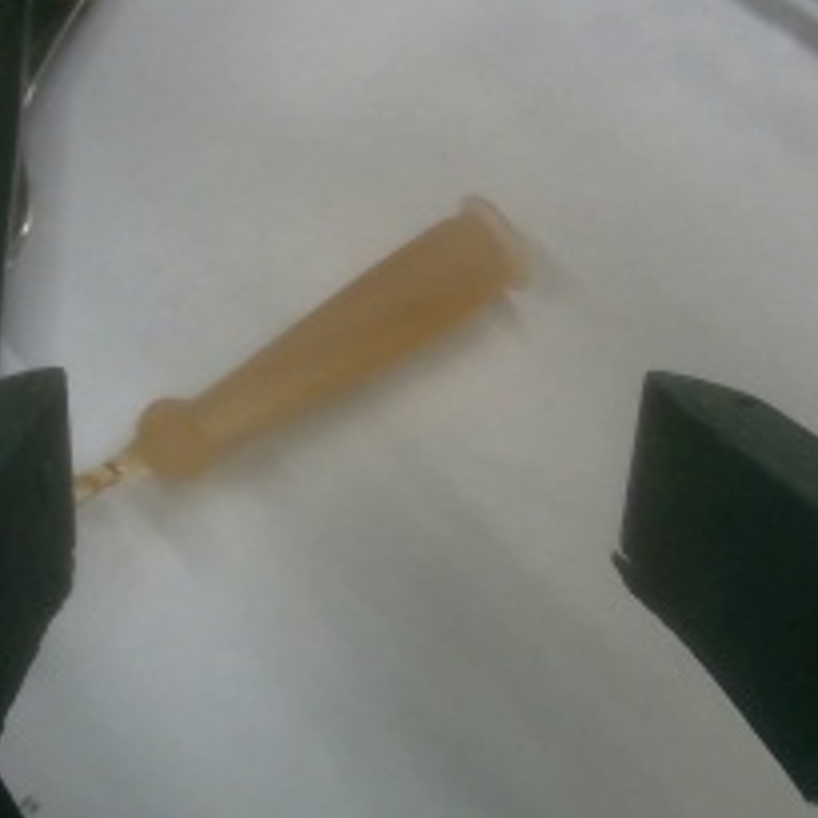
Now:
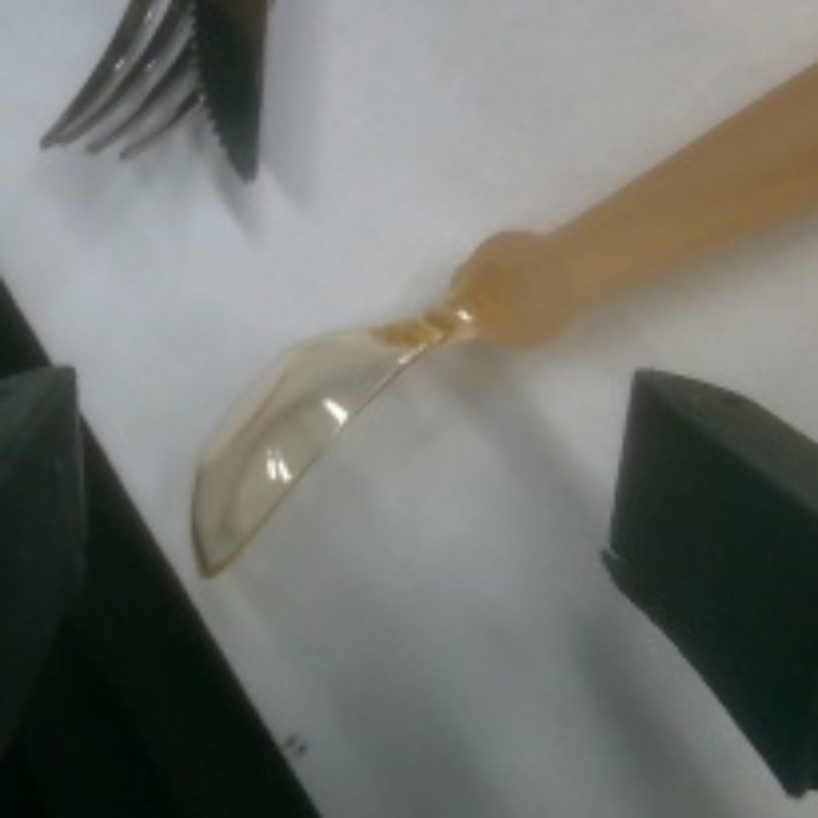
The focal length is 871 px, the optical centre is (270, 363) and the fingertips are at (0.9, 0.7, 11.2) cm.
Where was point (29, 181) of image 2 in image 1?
out of view
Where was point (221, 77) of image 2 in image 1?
out of view
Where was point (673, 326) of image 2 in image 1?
[305, 455]
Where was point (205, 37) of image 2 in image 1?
out of view
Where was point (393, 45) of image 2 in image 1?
[109, 264]
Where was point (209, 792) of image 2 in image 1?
out of view
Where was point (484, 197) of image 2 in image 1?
[171, 369]
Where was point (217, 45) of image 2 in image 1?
out of view
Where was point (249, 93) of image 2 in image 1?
out of view
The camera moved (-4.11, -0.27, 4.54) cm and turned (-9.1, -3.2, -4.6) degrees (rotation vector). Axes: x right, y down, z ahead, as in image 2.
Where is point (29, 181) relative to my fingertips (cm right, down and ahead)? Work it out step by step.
Same point in image 1: out of view, so can't triangulate
Depth ≈ 14.5 cm
Right of the camera = (x - centre x) * depth / focal length = (29 - 270) * 14.5 / 871 = -4.0 cm
Down from the camera = (y - centre y) * depth / focal length = (181 - 363) * 14.5 / 871 = -3.0 cm
Offset = (right, down, depth) - fingertips = (-4.0, -3.0, 14.5) - (0.9, 0.7, 11.2) = (-4.9, -3.7, 3.3) cm
Is that point where the fingertips would close? no
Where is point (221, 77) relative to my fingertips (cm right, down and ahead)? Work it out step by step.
Same point in image 1: out of view, so can't triangulate
Depth ≈ 13.4 cm
Right of the camera = (x - centre x) * depth / focal length = (221 - 270) * 13.4 / 871 = -0.8 cm
Down from the camera = (y - centre y) * depth / focal length = (77 - 363) * 13.4 / 871 = -4.4 cm
Offset = (right, down, depth) - fingertips = (-0.8, -4.4, 13.4) - (0.9, 0.7, 11.2) = (-1.7, -5.1, 2.2) cm
Is that point where the fingertips would close? no
